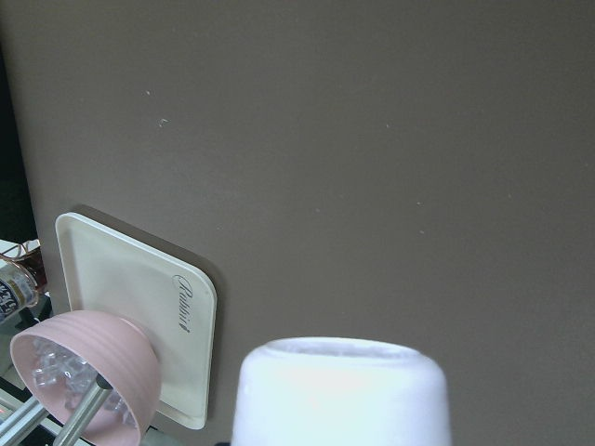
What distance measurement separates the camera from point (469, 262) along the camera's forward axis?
34.7cm

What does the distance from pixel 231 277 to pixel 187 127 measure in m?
0.17

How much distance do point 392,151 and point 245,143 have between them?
13.2 centimetres

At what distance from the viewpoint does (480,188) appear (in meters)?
0.32

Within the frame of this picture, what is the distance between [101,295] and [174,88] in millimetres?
333

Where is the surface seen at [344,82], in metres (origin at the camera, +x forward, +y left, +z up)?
(0.324, -0.035, 0.107)

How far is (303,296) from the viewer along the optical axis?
441mm

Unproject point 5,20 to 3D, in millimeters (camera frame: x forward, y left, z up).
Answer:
(437, 299, 209)

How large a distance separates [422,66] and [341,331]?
0.26 meters

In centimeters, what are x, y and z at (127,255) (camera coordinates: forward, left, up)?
(52.3, 20.6, -3.6)

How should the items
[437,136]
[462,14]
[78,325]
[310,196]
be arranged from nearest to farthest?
[462,14] → [437,136] → [310,196] → [78,325]

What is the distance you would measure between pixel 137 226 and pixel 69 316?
0.17 metres

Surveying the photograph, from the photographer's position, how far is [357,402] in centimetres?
11.7

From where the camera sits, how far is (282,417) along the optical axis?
4.53 inches

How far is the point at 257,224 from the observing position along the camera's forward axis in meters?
0.42

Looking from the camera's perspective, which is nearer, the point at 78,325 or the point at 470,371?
the point at 470,371

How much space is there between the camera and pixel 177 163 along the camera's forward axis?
1.415 feet

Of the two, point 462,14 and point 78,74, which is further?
point 78,74

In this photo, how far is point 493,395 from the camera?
1.304 ft

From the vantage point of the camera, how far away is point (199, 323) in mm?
529

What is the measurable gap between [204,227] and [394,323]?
0.710ft

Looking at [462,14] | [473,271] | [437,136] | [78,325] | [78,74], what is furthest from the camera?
[78,325]

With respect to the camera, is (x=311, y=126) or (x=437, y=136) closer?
(x=437, y=136)
